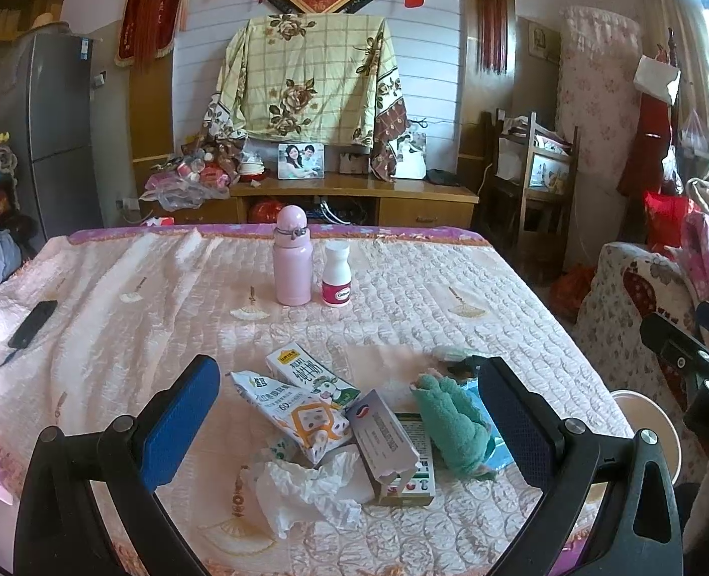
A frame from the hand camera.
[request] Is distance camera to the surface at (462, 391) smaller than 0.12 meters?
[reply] No
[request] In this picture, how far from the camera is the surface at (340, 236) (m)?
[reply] Around 0.80 meters
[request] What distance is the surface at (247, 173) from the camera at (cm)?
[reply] Around 147 centimeters
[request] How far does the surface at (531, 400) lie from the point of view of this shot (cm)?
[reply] Around 7 centimeters
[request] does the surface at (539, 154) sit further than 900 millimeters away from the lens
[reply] Yes
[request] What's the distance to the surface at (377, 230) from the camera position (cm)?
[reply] Around 86 centimeters
